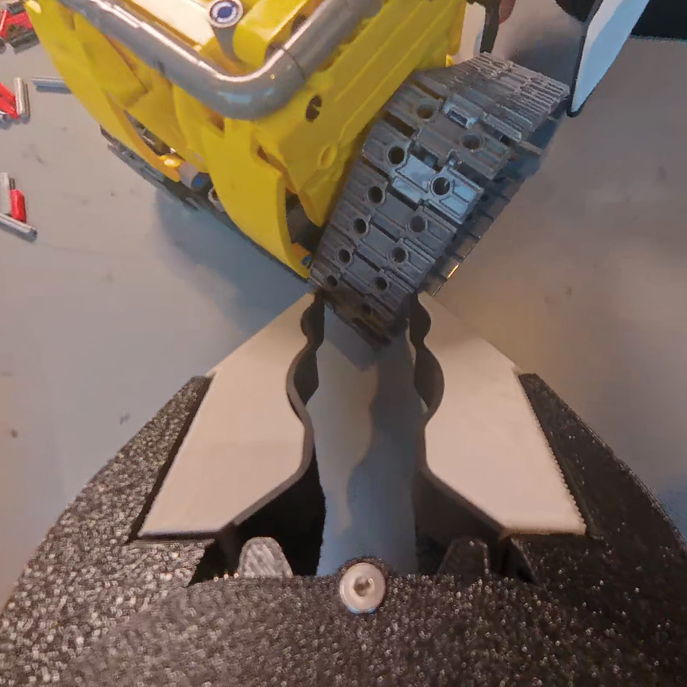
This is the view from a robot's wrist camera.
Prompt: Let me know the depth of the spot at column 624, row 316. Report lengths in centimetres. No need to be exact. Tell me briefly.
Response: The estimated depth of the spot at column 624, row 316 from the camera is 17 cm.

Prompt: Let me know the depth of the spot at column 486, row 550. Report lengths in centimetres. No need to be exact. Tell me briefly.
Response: Looking through the camera, the spot at column 486, row 550 is about 6 cm away.

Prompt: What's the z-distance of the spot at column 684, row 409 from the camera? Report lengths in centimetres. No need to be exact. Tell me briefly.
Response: The spot at column 684, row 409 lies at roughly 16 cm from the camera.

